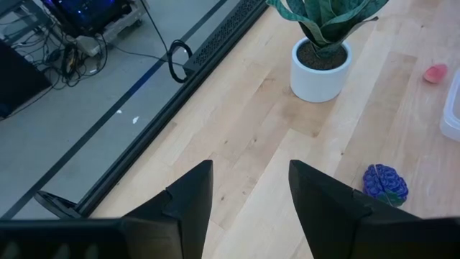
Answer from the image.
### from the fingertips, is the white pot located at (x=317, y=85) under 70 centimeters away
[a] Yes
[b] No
[a] Yes

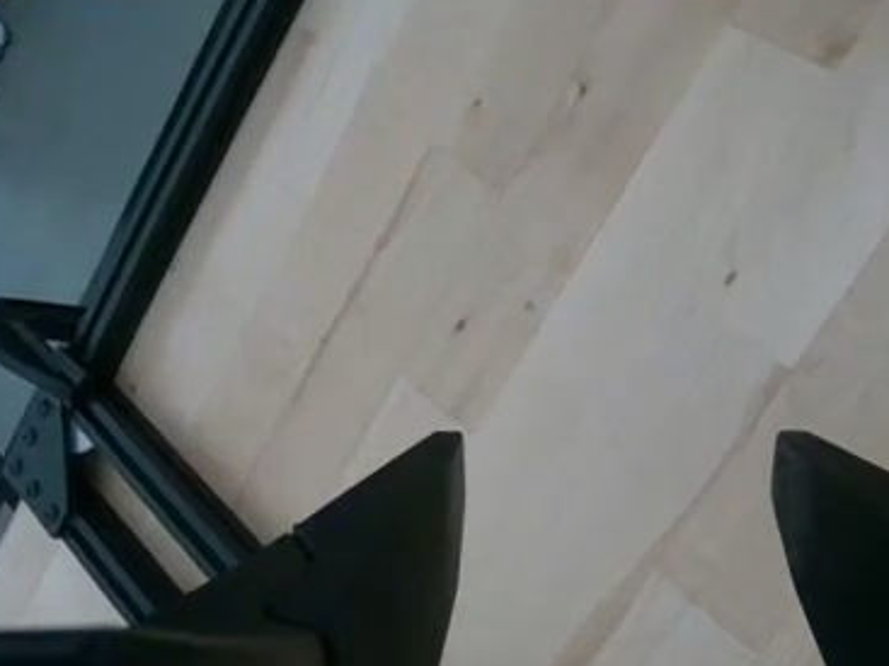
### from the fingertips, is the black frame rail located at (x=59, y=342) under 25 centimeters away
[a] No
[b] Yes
[a] No

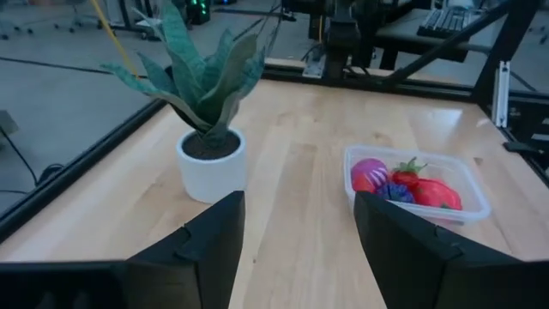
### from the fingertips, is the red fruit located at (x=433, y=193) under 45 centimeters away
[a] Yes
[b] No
[a] Yes

